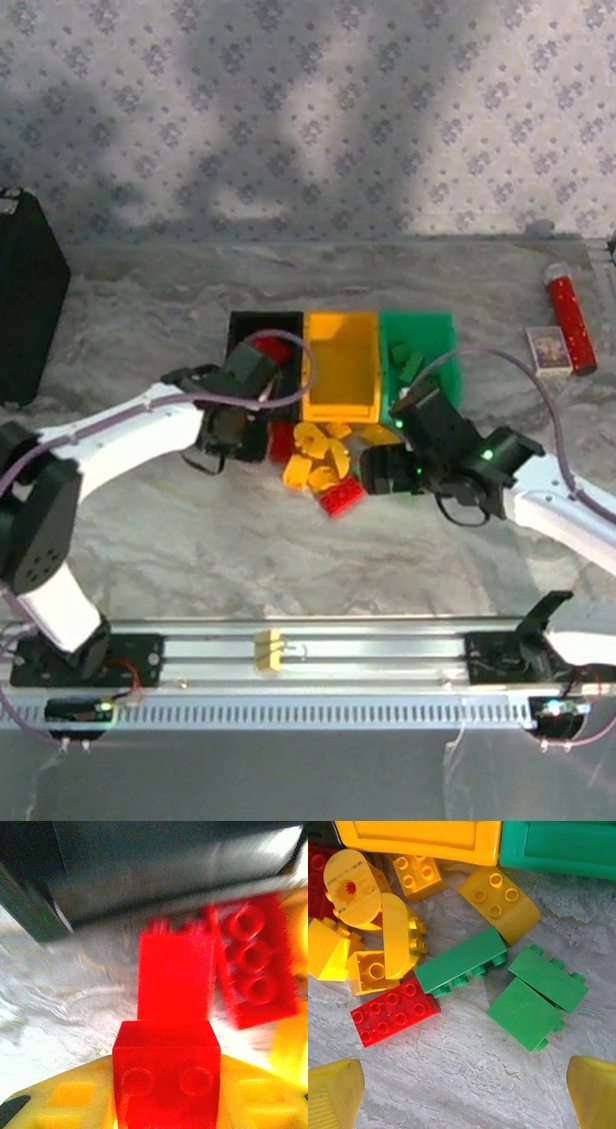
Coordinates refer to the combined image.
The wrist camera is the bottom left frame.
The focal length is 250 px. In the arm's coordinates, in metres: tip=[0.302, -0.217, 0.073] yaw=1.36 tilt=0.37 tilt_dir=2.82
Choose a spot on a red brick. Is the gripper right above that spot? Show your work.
Red brick: pixel (166, 1074)
Where the gripper would land: (165, 1070)
Gap right in the image ~ 0.000 m
Gap up in the image ~ 0.007 m
Image right, in the arm's axes = (cos(yaw), sin(yaw)) = (cos(1.36), sin(1.36)) = (0.209, 0.978)
Image up, in the arm's axes = (-sin(yaw), cos(yaw)) = (-0.978, 0.209)
Move = gap right * image right + gap up * image up = 0.000 * (0.209, 0.978) + 0.007 * (-0.978, 0.209) = (-0.007, 0.001) m
New position = tip + move = (0.302, -0.217) + (-0.007, 0.001) = (0.295, -0.216) m
Length of the move = sqrt((-0.007)**2 + 0.001**2) = 0.007 m
Lined up (within 0.02 m)? 0.007 < 0.02, so yes
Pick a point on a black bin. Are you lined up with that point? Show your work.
Black bin: pixel (165, 865)
Where the gripper would land: (165, 1070)
Gap right in the image ~ 0.001 m
Gap up in the image ~ 0.074 m
Image right, in the arm's axes = (cos(yaw), sin(yaw)) = (cos(1.36), sin(1.36)) = (0.209, 0.978)
Image up, in the arm's axes = (-sin(yaw), cos(yaw)) = (-0.978, 0.209)
Move = gap right * image right + gap up * image up = 0.001 * (0.209, 0.978) + 0.074 * (-0.978, 0.209) = (-0.072, 0.016) m
New position = tip + move = (0.302, -0.217) + (-0.072, 0.016) = (0.230, -0.201) m
Length of the move = sqrt((-0.072)**2 + 0.016**2) = 0.074 m
Lined up (within 0.02 m)? 0.074 >= 0.02, so no
